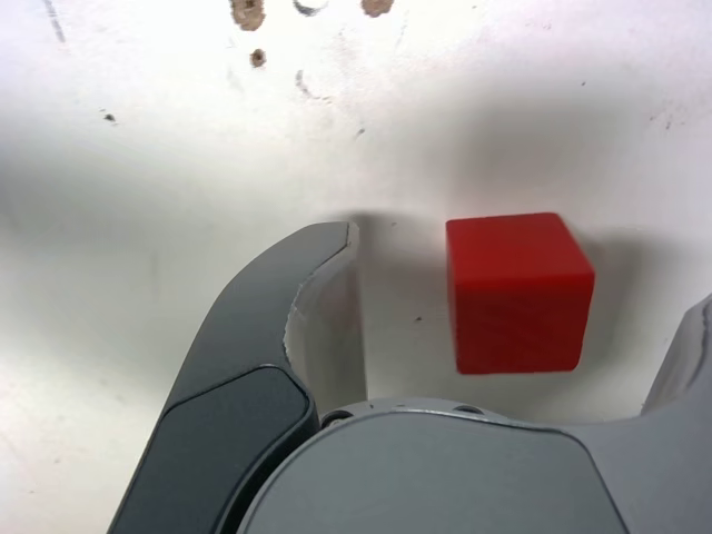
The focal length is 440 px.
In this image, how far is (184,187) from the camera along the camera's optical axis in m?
0.165

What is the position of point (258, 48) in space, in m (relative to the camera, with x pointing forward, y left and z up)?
(0.136, 0.030, 0.069)

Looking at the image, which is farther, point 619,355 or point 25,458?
point 25,458

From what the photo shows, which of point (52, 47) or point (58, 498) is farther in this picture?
point (58, 498)

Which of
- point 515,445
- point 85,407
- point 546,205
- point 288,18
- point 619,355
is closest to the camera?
point 515,445

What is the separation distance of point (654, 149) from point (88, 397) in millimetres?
291

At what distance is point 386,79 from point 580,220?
0.086m

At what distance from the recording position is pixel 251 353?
78 millimetres

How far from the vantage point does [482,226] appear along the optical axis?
153 millimetres

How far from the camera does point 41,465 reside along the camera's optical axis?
28.9cm

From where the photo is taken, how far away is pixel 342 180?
0.517ft

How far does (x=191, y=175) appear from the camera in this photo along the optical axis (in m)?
0.162

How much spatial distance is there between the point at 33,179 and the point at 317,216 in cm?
11.4

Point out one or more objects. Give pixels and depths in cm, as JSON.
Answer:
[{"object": "red cube", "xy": [517, 292], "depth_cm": 12.6}]

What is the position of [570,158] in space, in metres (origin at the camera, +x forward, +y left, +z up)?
(0.145, -0.073, 0.037)

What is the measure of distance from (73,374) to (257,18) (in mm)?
208

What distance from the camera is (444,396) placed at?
0.213 metres

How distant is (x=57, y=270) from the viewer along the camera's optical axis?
0.194 m
